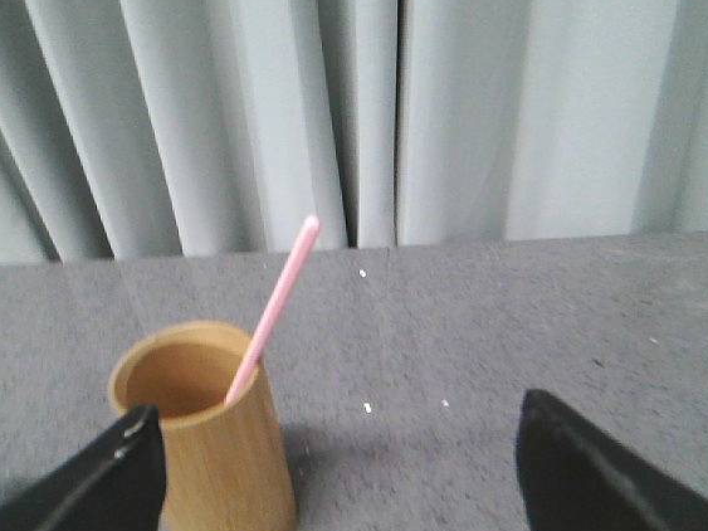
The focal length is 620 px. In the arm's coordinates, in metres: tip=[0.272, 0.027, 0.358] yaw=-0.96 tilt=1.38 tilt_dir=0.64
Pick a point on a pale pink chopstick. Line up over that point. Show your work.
Pale pink chopstick: pixel (309, 230)
Going straight down, the gripper lands: below the picture
Offset right in the picture ≈ -0.021 m
Offset up in the picture ≈ 0.160 m
Picture right, in the arm's axes = (cos(yaw), sin(yaw)) = (cos(-0.96), sin(-0.96)) = (0.574, -0.819)
Picture up, in the arm's axes = (-sin(yaw), cos(yaw)) = (0.819, 0.574)
Move = offset right × picture right + offset up × picture up = -0.021 × (0.574, -0.819) + 0.160 × (0.819, 0.574) = (0.119, 0.109) m
Goal = tip + move = (0.272, 0.027) + (0.119, 0.109) = (0.391, 0.136) m
Length of the move = √(0.119² + 0.109²) = 0.161 m
Lined up already (within 0.02 m)? 0.161 ≥ 0.02, so no
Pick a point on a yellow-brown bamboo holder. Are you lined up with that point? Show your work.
Yellow-brown bamboo holder: pixel (229, 507)
Going straight down, the gripper lands: below the picture
Offset right in the picture ≈ -0.092 m
Offset up in the picture ≈ 0.134 m
Picture right, in the arm's axes = (cos(yaw), sin(yaw)) = (cos(-0.96), sin(-0.96)) = (0.574, -0.819)
Picture up, in the arm's axes = (-sin(yaw), cos(yaw)) = (0.819, 0.574)
Move = offset right × picture right + offset up × picture up = -0.092 × (0.574, -0.819) + 0.134 × (0.819, 0.574) = (0.057, 0.152) m
Goal = tip + move = (0.272, 0.027) + (0.057, 0.152) = (0.329, 0.179) m
Length of the move = √(0.057² + 0.152²) = 0.162 m
Lined up (within 0.02 m)? 0.162 ≥ 0.02, so no
